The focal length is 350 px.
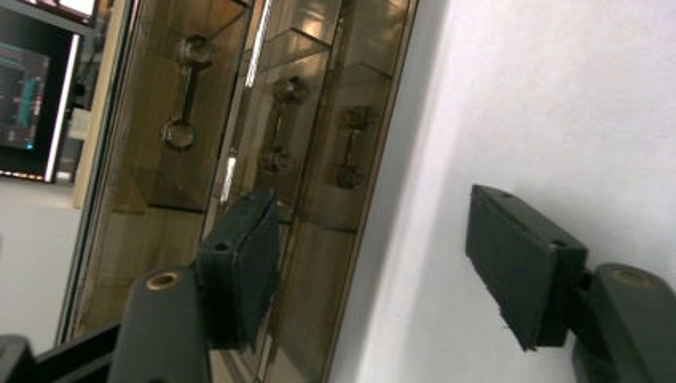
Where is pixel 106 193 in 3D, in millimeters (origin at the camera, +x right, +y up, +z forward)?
(-68, -1, 101)

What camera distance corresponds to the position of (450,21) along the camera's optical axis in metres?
0.140

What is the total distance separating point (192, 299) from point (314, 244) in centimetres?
8.7

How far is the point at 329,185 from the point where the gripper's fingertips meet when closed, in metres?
0.036

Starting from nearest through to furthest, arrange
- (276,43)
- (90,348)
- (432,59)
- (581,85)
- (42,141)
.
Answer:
(90,348) → (581,85) → (276,43) → (432,59) → (42,141)

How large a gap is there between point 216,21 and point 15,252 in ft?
5.833

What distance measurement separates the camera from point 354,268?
0.161 meters

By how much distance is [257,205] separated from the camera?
90 millimetres

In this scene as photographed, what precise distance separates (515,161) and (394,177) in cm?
5.2

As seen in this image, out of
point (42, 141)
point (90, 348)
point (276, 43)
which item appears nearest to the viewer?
point (90, 348)

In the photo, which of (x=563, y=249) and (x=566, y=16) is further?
(x=566, y=16)

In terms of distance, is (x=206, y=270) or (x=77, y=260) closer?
(x=206, y=270)

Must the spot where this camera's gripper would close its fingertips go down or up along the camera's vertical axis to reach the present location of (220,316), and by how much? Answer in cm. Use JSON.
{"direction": "down", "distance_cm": 1.8}

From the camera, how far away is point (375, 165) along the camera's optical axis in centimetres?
15.8

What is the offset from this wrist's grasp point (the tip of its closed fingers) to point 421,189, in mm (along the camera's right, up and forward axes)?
(24, 9, 26)

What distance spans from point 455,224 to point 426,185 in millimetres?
20

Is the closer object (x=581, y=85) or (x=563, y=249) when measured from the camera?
(x=563, y=249)

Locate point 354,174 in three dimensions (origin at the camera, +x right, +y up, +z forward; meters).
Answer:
(0.007, 0.007, 0.152)

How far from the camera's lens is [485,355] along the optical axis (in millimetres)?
109

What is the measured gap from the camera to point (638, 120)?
0.088 metres

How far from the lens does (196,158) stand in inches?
4.42

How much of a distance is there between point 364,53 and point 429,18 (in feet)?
0.111

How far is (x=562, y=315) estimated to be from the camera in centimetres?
6.6

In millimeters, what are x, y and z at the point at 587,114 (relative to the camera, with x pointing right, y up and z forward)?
(70, 22, 97)

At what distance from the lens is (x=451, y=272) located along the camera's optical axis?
12.3 cm

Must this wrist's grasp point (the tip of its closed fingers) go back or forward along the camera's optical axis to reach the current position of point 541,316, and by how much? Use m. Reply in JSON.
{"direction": "back", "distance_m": 0.047}

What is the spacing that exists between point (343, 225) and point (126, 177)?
85mm
